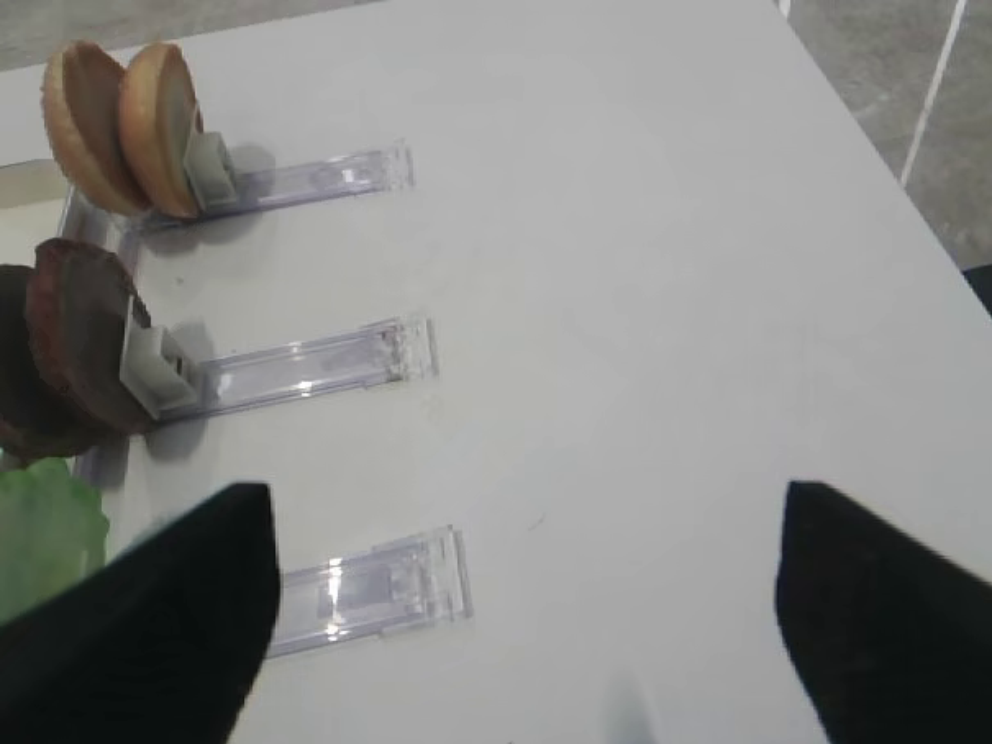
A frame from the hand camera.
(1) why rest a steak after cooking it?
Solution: Resting helps it hold on to its juices when you slice it.
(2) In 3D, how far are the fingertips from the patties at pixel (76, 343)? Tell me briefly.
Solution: Something like 0.283 m.
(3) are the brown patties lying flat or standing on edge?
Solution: Standing on edge
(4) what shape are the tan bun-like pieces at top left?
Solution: They're round, flattened discs.
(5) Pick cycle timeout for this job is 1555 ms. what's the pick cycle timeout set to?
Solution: The pick cycle timeout is 1555 ms.
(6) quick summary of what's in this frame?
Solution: A white table with toy-like burger buns, brown patties and a green leafy piece on the left, by clear plastic rails, with dark gripper fingers at the bottom.
